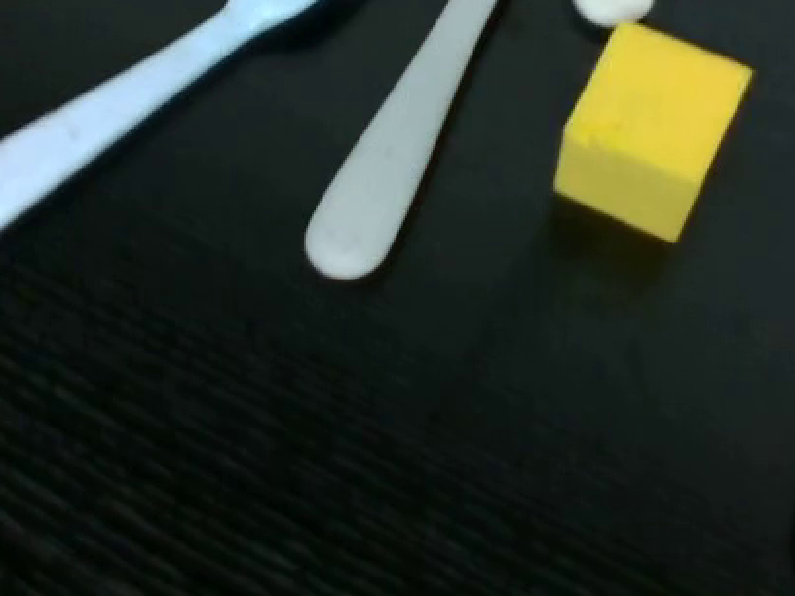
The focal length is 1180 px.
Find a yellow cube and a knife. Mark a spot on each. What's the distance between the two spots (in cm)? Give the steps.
Yellow cube: at (661, 102), depth: about 28.0 cm
Knife: at (361, 211), depth: about 30.3 cm
Offset in the image plane: about 7.7 cm
Depth offset = 30.3 - 28.0 = 2.3 cm
Straight-line distance = sqrt(offset in the image plane^2 + depth offset^2) = sqrt(7.7^2 + 2.3^2) = 8.0 cm
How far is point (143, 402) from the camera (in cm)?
28.3
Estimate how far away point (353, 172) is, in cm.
30.8
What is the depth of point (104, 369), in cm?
28.7
